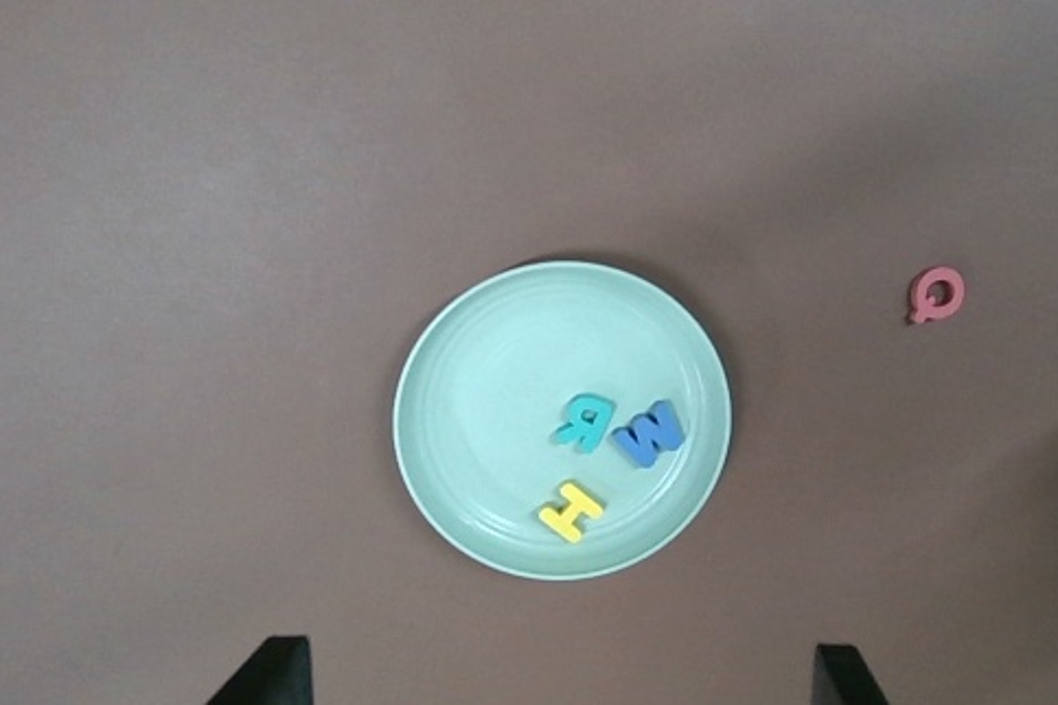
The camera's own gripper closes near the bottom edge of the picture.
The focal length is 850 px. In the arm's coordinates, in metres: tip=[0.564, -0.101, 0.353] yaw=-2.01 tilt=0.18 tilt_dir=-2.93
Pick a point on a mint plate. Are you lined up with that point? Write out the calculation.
Mint plate: at (480, 425)
Where the gripper would land: (533, 334)
Gap right in the image ≈ -0.034 m
Gap up in the image ≈ -0.057 m
Image right, in the arm's axes = (cos(yaw), sin(yaw)) = (cos(-2.01), sin(-2.01)) = (-0.425, -0.905)
Image up, in the arm's axes = (-sin(yaw), cos(yaw)) = (0.905, -0.425)
Move = gap right * image right + gap up * image up = -0.034 * (-0.425, -0.905) + (-0.057) * (0.905, -0.425) = (-0.037, 0.055) m
New position = tip + move = (0.564, -0.101) + (-0.037, 0.055) = (0.527, -0.046) m
Distance to move = sqrt((-0.037)^2 + 0.055^2) = 0.066 m
Lined up (within 0.02 m)? 0.066 >= 0.02, so no
